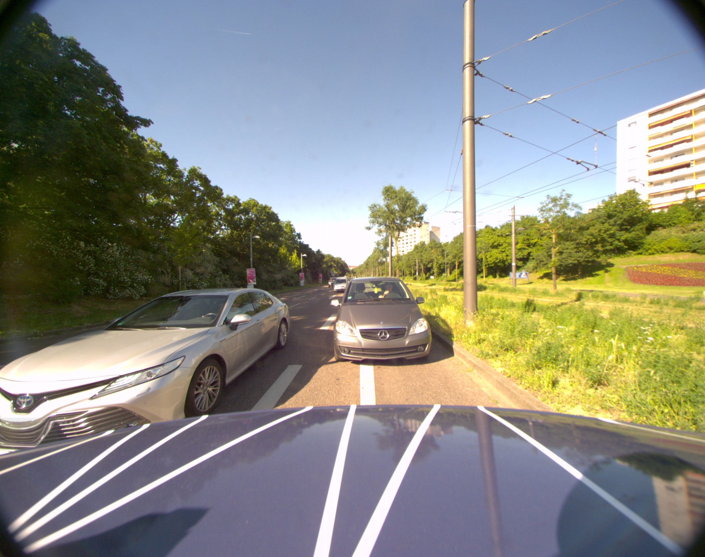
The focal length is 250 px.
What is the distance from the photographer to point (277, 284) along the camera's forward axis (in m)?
36.2

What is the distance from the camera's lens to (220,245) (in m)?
28.0

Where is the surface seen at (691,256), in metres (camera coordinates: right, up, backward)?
(42.47, 3.18, -31.13)

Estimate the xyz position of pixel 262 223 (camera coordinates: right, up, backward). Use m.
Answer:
(-10.43, 6.54, -28.30)

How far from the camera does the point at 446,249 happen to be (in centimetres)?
4008

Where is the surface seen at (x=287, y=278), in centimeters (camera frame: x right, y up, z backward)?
(-1226, 44, -4586)

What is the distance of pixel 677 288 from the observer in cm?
2436

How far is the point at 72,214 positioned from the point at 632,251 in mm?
57553

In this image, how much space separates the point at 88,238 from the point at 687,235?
6181 centimetres

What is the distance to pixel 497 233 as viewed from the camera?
49.2 metres

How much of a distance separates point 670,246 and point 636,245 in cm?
301

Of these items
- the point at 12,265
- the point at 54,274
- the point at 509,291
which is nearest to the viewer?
the point at 12,265

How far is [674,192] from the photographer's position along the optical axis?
57.1m

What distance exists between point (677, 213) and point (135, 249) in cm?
6598

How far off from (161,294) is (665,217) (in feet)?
206

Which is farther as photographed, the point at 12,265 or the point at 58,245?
the point at 58,245

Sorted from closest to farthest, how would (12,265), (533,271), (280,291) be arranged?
1. (12,265)
2. (280,291)
3. (533,271)

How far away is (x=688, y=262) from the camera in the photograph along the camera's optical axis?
30085 mm

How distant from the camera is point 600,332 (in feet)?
17.1

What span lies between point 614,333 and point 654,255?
1852 inches

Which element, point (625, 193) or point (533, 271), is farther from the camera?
point (533, 271)

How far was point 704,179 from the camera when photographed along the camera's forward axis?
52569mm

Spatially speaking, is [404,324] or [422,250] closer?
[404,324]
